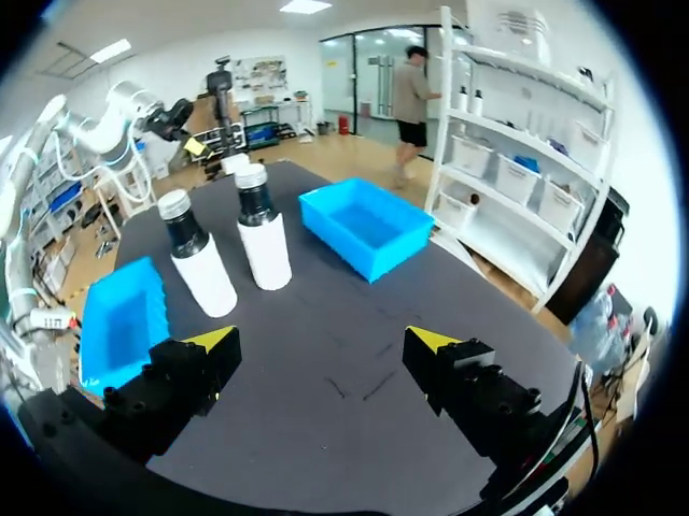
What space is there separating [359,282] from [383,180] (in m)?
2.459

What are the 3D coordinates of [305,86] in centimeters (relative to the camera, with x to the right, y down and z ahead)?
(-58.9, -362.0, 399.6)

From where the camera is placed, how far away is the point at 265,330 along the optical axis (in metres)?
0.312

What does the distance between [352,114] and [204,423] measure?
4.969 meters

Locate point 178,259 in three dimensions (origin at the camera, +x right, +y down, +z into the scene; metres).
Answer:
(-0.191, 0.010, 0.237)

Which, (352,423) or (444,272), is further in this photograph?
(444,272)

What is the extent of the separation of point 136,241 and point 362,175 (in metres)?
2.559

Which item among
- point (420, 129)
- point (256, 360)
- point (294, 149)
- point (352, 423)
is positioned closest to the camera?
point (352, 423)

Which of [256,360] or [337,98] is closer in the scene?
[256,360]

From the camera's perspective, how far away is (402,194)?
213.2 centimetres

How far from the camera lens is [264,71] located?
130.21 inches

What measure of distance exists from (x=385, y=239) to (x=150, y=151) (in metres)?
4.375

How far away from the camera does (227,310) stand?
323mm

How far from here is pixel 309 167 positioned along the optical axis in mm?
2913

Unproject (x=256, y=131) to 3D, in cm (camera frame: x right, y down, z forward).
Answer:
(-139.4, -222.8, 363.4)

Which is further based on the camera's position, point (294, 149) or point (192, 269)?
point (294, 149)

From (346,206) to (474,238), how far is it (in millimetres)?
1202

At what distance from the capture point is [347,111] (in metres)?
4.161

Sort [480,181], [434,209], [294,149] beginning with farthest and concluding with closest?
1. [294,149]
2. [434,209]
3. [480,181]

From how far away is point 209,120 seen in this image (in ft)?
9.868

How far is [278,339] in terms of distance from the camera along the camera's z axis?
0.989 feet

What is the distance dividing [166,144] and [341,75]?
3.696m

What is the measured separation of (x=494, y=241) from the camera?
1.287 metres
